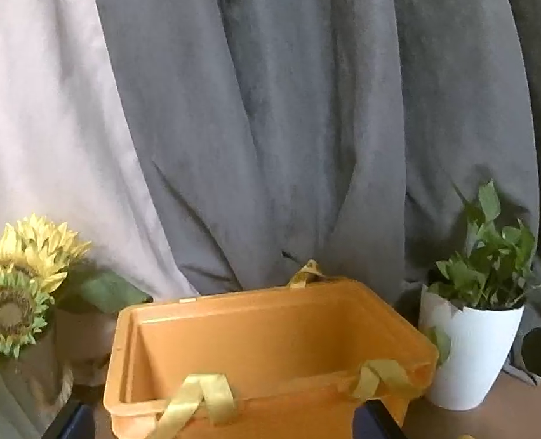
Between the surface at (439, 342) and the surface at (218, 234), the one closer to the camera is the surface at (439, 342).
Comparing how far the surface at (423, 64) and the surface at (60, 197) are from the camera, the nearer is the surface at (60, 197).
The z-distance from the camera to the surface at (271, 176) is 18.4 inches.
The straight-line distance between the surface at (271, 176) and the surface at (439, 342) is 10.6 inches.
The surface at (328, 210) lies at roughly 20.2 inches from the camera.
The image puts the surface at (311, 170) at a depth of 19.4 inches.
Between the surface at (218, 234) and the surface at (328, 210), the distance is 5.8 inches.
